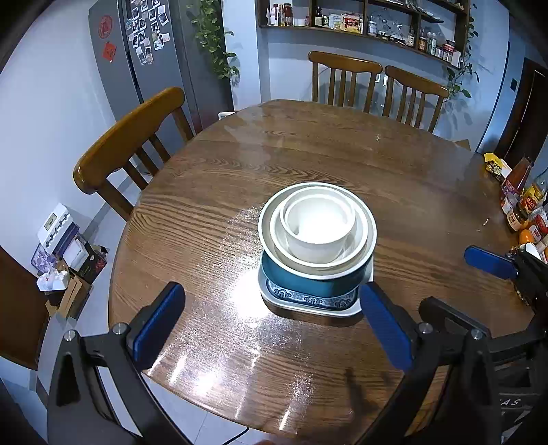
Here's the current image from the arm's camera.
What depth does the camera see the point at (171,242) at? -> 31.5 centimeters
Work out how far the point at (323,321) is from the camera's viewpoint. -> 23.8 centimeters
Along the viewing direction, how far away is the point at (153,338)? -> 6.9 centimeters
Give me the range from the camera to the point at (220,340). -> 22.5 centimeters
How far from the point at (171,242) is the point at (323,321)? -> 26.0 centimeters
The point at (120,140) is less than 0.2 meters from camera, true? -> No
